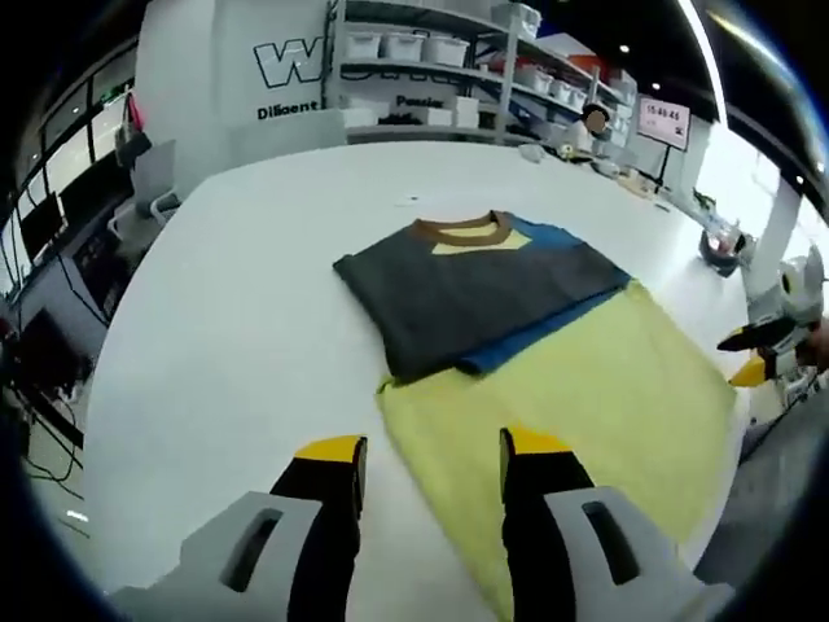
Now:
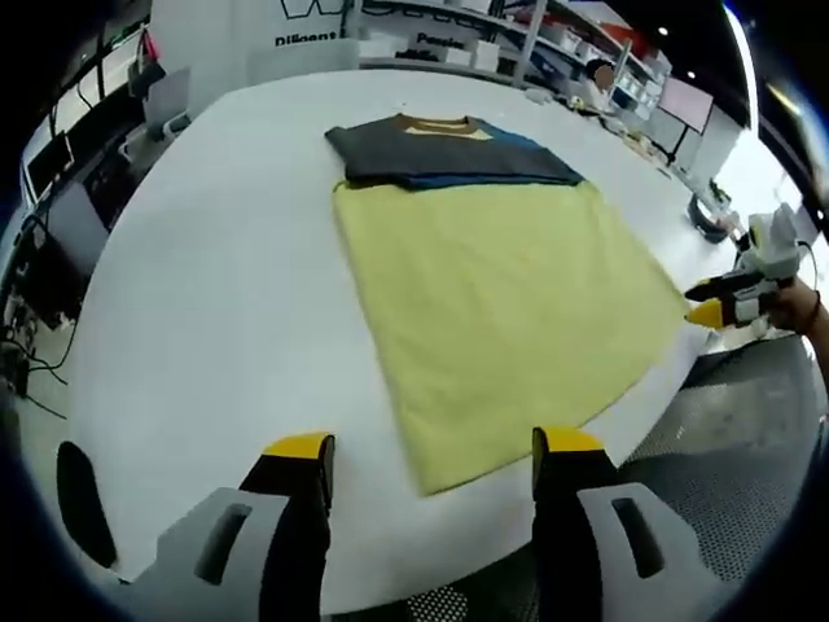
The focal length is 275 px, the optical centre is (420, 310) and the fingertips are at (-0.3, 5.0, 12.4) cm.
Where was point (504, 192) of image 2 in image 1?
[570, 342]
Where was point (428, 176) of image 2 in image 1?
[491, 346]
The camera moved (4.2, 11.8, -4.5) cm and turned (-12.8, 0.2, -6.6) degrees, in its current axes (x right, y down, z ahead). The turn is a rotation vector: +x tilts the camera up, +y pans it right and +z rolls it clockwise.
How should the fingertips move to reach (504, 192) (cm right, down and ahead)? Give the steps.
Match in image 1: (570, 342)
Lens distortion: too large to triangulate
Depth by eye ≈ 26.3 cm
Right of the camera ≈ 8.9 cm
Down from the camera ≈ -12.5 cm
From the fingertips = (right, down, depth) - fingertips = (8.9, -12.5, 26.3) - (-0.3, 5.0, 12.4) = (9.2, -17.5, 13.9) cm
Between the fingers? no
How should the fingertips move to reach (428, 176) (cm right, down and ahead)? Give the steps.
Match in image 1: (491, 346)
Lens distortion: too large to triangulate
Depth by eye ≈ 24.4 cm
Right of the camera ≈ 0.7 cm
Down from the camera ≈ -12.9 cm
From the fingertips = (right, down, depth) - fingertips = (0.7, -12.9, 24.4) - (-0.3, 5.0, 12.4) = (1.0, -17.9, 12.0) cm
Between the fingers? no
